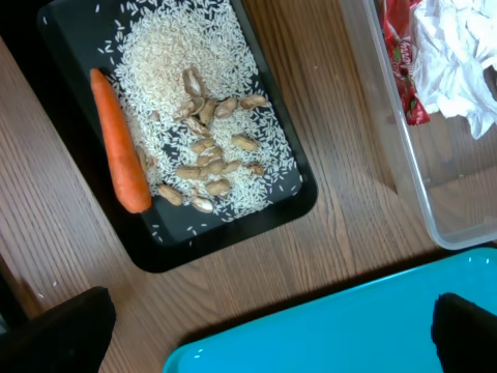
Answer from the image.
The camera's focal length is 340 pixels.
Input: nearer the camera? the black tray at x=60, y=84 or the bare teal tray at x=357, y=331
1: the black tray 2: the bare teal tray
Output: 1
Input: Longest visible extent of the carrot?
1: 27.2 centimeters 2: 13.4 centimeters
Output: 2
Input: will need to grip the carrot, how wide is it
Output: 2.3 centimeters.
